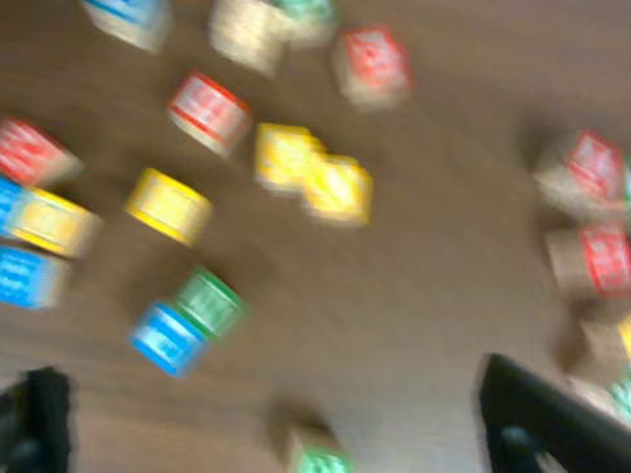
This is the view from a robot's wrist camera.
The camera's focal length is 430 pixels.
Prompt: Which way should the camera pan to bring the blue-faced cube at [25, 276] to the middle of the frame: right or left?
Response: left

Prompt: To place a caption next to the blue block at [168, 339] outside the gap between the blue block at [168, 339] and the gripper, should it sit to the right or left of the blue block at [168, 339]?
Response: left

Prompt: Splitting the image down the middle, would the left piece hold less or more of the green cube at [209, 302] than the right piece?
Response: more

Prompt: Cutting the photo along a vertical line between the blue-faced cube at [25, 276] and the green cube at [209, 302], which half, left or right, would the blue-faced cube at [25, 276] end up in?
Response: left

